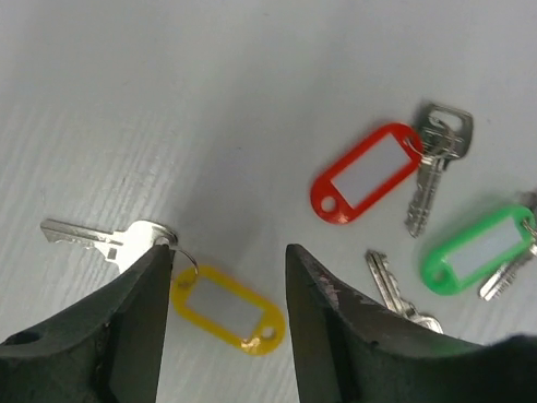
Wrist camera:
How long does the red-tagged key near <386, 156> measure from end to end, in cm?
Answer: 5 centimetres
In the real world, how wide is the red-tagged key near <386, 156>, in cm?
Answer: 2 centimetres
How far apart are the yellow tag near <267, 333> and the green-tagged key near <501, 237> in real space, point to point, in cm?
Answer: 10 centimetres
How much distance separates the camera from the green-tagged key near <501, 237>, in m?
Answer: 0.16 metres
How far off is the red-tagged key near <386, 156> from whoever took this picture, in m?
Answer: 0.16 metres
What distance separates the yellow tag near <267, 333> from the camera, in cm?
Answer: 17 centimetres
